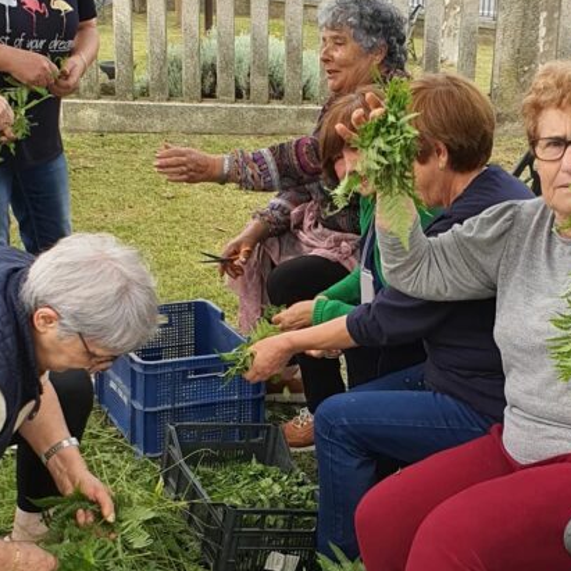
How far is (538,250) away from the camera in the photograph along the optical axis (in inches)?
103

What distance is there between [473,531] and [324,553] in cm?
94

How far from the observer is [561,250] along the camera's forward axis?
8.38ft

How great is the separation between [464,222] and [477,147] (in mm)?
269

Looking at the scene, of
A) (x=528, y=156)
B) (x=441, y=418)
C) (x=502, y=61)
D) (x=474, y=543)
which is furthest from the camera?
(x=502, y=61)

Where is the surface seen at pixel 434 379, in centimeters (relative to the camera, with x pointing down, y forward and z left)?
(25, 306, -40)

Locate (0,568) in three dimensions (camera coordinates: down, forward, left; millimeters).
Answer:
(665, 2639, 668)

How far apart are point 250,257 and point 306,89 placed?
5.49m

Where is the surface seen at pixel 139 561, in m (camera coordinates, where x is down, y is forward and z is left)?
(0.79, 3.21, 0.41)

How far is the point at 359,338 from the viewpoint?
3.15 metres

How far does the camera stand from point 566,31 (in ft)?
29.7

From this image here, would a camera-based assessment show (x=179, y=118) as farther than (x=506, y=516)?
Yes

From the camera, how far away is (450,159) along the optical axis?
119 inches

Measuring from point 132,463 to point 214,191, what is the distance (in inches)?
173

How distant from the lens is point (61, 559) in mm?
3012

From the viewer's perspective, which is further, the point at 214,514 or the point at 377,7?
the point at 377,7

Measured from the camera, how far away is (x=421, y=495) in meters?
2.63

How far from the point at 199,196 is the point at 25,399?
537cm

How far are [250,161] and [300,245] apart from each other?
1.25 ft

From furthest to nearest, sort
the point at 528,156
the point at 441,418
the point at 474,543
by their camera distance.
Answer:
1. the point at 528,156
2. the point at 441,418
3. the point at 474,543

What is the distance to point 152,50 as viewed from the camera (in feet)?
30.6

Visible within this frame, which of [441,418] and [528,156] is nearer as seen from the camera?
[441,418]

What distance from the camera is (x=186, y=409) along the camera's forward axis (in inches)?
153
